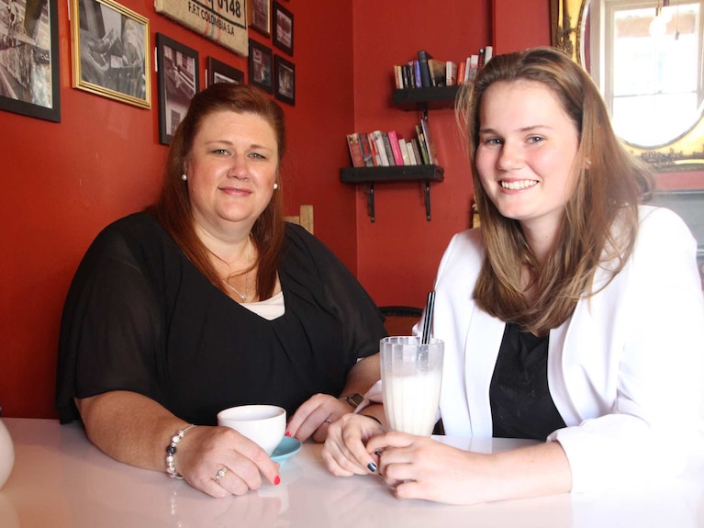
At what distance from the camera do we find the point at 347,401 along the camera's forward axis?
4.82 feet

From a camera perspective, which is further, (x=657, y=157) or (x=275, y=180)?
(x=657, y=157)

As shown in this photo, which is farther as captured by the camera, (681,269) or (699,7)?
(699,7)

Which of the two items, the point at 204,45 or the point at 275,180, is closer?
the point at 275,180

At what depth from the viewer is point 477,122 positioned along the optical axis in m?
1.51

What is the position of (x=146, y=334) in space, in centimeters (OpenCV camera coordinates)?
(-46, 16, 146)

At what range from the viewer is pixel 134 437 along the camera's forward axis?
1.14 m

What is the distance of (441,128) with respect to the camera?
4724 mm

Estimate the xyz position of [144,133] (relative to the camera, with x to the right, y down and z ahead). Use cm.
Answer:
(-76, -48, 239)

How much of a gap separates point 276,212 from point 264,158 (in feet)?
0.71

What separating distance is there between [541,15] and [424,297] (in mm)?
2091

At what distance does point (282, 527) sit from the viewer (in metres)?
0.86

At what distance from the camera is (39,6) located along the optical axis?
1.85 metres

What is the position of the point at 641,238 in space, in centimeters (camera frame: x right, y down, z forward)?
(57, -5, 126)

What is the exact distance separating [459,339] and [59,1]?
154cm

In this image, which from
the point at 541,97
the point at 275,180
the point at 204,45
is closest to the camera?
the point at 541,97

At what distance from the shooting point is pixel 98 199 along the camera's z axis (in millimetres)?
2118

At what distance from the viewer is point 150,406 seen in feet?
4.11

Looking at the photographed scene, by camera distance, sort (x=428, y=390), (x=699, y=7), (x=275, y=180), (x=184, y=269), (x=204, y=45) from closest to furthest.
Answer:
(x=428, y=390)
(x=184, y=269)
(x=275, y=180)
(x=204, y=45)
(x=699, y=7)

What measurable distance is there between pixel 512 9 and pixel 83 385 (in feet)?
12.8

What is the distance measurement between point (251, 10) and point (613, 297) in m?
2.56

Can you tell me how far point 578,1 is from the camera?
4.23m

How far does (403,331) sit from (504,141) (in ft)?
7.86
